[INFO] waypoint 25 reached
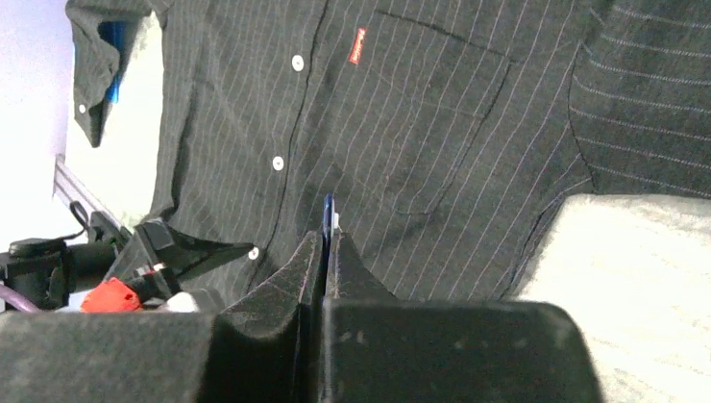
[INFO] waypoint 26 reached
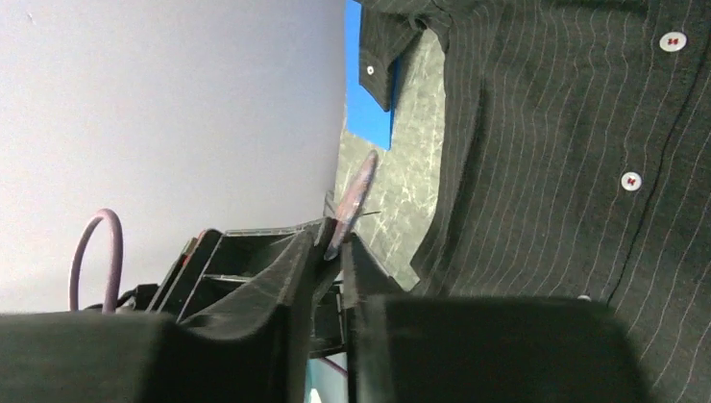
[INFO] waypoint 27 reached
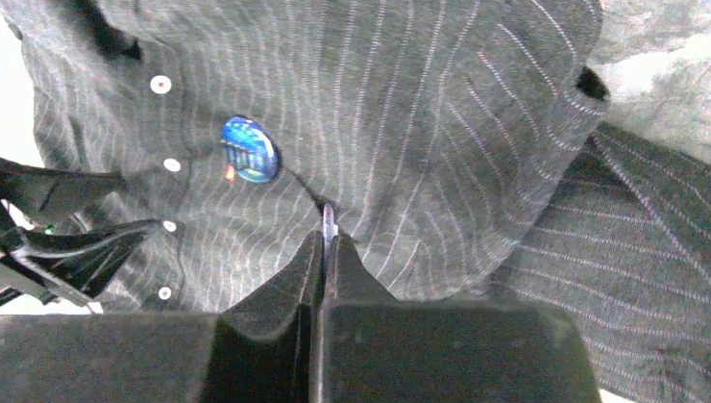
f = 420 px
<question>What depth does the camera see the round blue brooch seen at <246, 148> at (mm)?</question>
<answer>257</answer>
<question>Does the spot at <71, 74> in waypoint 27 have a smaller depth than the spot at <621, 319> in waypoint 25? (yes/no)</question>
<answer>No.</answer>
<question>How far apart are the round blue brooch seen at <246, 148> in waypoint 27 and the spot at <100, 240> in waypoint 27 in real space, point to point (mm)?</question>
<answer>155</answer>
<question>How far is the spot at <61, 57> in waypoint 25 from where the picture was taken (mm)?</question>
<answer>660</answer>
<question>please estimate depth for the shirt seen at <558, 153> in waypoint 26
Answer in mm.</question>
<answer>303</answer>
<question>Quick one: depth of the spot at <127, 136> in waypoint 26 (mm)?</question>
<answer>626</answer>
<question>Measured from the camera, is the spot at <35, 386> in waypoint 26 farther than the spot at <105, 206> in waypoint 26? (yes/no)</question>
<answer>No.</answer>
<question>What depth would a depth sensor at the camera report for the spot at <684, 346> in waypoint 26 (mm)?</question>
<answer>235</answer>
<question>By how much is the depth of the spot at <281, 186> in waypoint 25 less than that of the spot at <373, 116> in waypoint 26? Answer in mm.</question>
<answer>240</answer>
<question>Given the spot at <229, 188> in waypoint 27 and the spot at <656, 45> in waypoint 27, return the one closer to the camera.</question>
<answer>spot at <656, 45> in waypoint 27</answer>
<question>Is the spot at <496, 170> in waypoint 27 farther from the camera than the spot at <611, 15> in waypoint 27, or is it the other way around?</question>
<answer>spot at <496, 170> in waypoint 27</answer>
